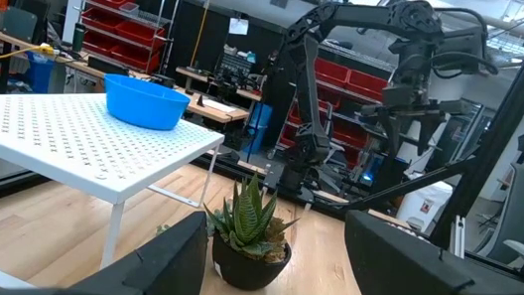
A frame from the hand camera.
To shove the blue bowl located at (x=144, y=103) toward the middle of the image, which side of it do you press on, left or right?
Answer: left
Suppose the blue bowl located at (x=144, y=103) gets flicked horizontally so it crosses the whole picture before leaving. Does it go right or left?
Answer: right
